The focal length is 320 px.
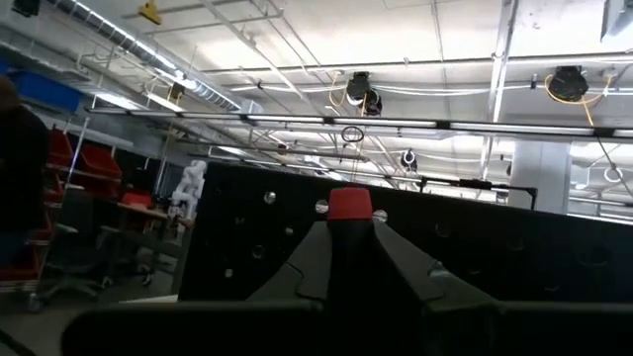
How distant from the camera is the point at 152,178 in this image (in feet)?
14.385

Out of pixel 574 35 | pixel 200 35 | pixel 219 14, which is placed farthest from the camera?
pixel 200 35

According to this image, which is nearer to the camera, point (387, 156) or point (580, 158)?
point (580, 158)

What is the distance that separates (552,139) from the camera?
9.307 feet

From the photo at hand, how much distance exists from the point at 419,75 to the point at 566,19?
1.250 meters

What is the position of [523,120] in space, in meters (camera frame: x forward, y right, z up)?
(3.545, 2.310, 0.664)

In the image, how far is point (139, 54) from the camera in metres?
3.478

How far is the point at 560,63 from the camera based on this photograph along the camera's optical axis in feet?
8.838

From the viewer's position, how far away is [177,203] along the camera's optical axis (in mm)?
3125

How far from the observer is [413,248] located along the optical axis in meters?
0.084

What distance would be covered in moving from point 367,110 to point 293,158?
1692mm

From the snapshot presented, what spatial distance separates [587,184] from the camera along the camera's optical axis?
397.7cm

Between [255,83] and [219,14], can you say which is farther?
[255,83]

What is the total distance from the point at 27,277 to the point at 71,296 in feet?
1.446

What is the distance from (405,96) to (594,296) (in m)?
3.776

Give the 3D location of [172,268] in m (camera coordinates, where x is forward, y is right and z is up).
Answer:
(3.368, -1.544, -0.948)

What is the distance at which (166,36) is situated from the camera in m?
3.468
